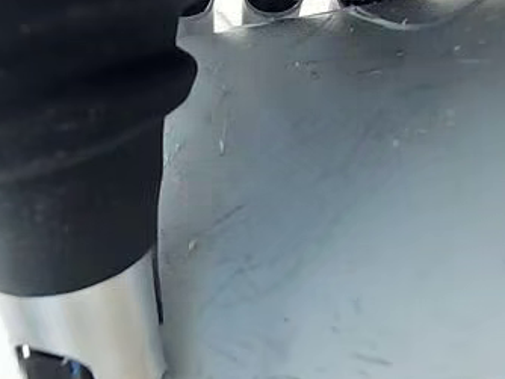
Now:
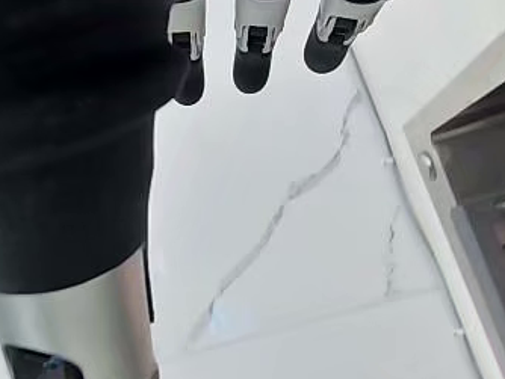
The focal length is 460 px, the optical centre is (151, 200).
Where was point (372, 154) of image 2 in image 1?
hidden
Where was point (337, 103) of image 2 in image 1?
hidden
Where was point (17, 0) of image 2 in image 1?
on the gripper
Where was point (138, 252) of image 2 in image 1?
on the gripper
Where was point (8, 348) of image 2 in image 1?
on the gripper
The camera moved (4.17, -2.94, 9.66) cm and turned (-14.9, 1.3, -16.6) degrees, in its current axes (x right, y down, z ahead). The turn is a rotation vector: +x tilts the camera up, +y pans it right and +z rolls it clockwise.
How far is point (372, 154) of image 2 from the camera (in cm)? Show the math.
In image 1: hidden, so can't triangulate
Depth ≈ 55.4 cm
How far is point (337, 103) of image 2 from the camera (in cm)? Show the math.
In image 1: hidden, so can't triangulate
Depth ≈ 56.7 cm
